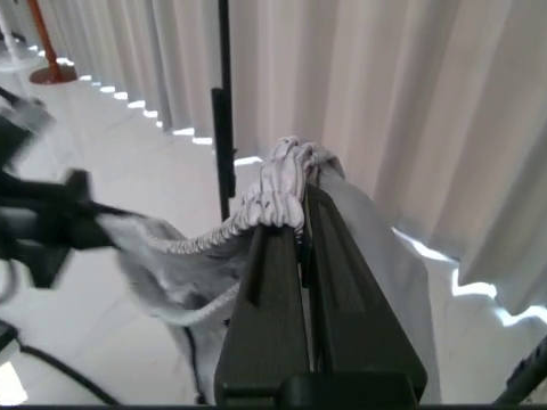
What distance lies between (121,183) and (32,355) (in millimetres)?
906

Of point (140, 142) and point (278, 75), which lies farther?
point (140, 142)

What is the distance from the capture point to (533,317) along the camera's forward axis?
1.226m

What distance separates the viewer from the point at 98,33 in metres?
2.377

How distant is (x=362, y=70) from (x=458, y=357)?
3.242 ft

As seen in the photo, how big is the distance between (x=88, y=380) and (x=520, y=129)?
1418 mm

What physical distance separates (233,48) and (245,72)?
118 millimetres

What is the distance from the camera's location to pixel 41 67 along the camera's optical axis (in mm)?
3110

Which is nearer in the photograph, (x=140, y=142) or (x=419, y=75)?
(x=419, y=75)

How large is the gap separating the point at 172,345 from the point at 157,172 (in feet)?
3.260

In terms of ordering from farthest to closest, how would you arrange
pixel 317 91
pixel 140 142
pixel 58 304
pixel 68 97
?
pixel 68 97 > pixel 140 142 > pixel 317 91 > pixel 58 304

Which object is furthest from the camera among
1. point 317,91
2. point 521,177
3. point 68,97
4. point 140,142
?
point 68,97

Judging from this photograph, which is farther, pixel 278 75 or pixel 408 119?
pixel 278 75

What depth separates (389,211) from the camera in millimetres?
1471

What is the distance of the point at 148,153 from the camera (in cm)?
202.3

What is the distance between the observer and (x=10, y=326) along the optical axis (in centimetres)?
111.8

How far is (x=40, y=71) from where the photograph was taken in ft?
9.956

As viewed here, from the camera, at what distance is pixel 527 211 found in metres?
1.101

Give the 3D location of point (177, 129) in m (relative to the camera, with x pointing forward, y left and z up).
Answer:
(2.216, 0.582, 0.456)

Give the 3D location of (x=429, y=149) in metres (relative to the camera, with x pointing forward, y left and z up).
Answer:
(1.277, -0.531, 0.189)

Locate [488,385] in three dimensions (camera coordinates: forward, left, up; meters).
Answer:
(1.054, -0.610, -0.514)

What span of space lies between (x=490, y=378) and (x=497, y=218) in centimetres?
47.1

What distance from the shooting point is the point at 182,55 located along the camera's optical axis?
1.945 m
